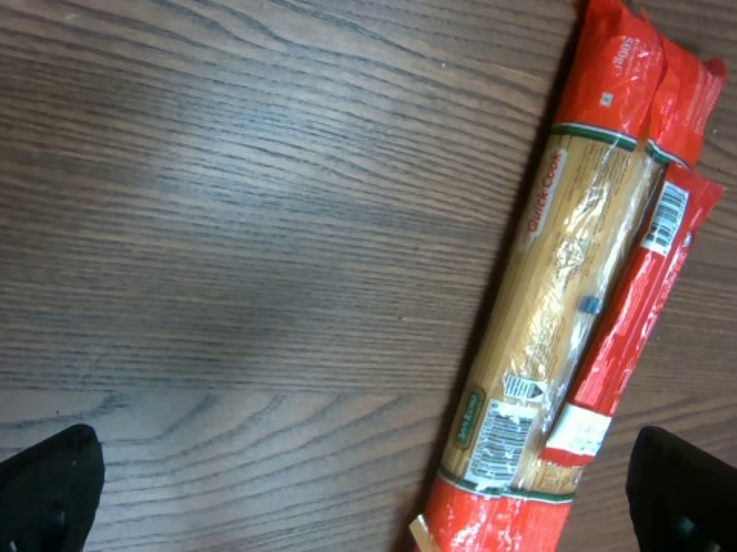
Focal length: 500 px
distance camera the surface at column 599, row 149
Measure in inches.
9in
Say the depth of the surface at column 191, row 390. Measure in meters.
0.21m
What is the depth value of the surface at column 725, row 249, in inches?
13in
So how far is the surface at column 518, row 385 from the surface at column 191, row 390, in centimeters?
15cm
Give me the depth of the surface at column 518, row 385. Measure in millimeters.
245mm
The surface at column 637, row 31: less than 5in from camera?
no
